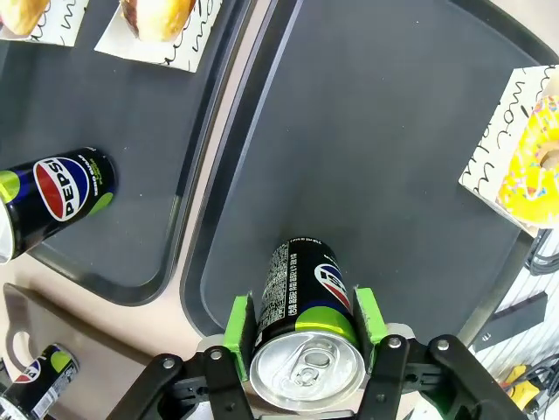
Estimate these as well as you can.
Q: Find the depth of the point at (x=300, y=76). Roughly is fine.
A: Approximately 191 millimetres.
Q: Find the depth of the point at (x=51, y=83). Roughly is fine.
A: Approximately 195 millimetres.
Q: Find the depth of the point at (x=74, y=88). Roughly is fine.
A: Approximately 197 millimetres.
